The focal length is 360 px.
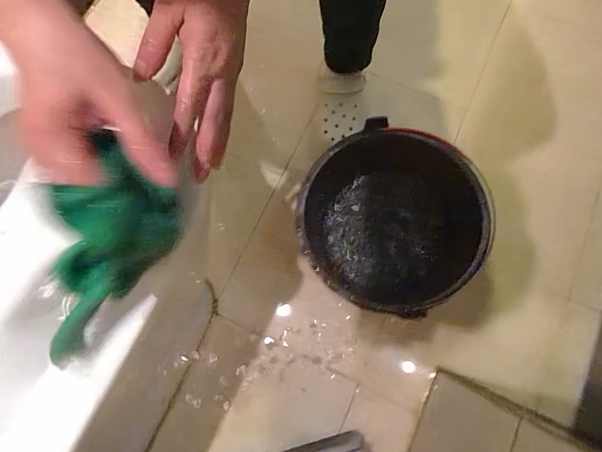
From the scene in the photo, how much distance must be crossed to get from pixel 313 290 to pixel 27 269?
1.452 feet

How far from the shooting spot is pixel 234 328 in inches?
26.85

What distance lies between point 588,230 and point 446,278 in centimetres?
35.9

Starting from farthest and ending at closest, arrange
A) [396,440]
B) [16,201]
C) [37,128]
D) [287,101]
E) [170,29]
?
[287,101] > [396,440] > [16,201] > [170,29] > [37,128]

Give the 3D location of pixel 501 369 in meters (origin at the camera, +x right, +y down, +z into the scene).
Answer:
(0.369, 0.263, 0.644)

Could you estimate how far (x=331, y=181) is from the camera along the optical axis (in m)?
0.665

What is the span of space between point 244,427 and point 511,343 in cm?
50.0

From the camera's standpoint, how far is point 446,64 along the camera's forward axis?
795 mm

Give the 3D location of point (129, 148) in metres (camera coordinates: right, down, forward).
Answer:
(-0.108, -0.049, 0.233)

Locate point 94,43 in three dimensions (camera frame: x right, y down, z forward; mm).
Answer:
(-126, -112, 226)

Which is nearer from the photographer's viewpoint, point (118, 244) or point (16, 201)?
point (118, 244)

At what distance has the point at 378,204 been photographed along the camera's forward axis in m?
0.631

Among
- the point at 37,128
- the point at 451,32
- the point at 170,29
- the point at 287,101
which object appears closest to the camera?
the point at 37,128

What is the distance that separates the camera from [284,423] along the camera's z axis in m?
0.632

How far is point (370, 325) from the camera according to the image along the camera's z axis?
67.7cm

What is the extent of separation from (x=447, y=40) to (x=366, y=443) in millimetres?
865

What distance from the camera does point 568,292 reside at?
651 mm

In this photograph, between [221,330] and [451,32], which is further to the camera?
[451,32]

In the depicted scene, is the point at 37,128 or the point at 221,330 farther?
the point at 221,330

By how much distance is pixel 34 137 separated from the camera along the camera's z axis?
8.33 inches

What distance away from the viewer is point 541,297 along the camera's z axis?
26.53 inches

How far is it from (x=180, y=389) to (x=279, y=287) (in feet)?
0.820

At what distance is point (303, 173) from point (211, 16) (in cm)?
47.7
